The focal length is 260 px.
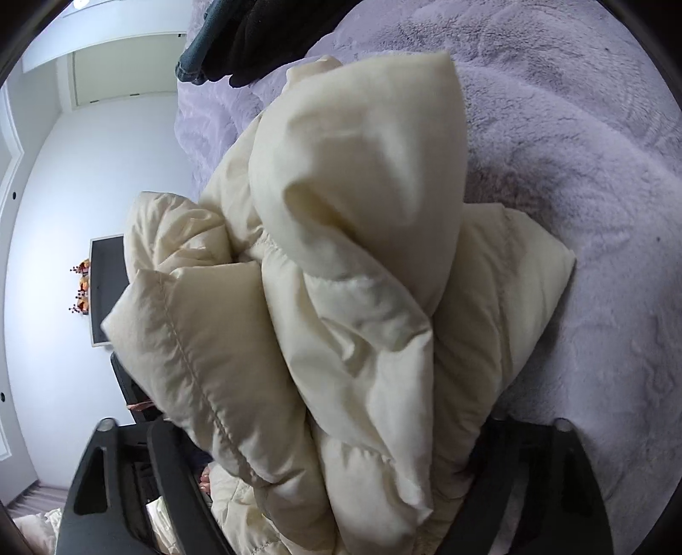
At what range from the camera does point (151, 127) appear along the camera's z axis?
4.970 ft

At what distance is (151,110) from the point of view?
4.963ft

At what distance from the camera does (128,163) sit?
139.2cm

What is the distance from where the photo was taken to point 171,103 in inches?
63.75

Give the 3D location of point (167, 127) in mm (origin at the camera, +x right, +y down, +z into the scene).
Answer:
(-1453, -1405, 1591)

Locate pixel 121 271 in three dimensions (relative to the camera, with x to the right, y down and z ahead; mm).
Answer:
(-1370, -116, 1265)

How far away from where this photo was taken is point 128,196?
1378 mm

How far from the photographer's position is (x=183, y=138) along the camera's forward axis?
686mm

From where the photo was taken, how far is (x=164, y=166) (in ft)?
5.11

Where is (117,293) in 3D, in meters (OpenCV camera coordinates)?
(-1.370, 0.029, 1.230)

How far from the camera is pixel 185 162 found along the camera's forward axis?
164.6 cm

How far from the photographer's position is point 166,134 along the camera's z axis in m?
1.58
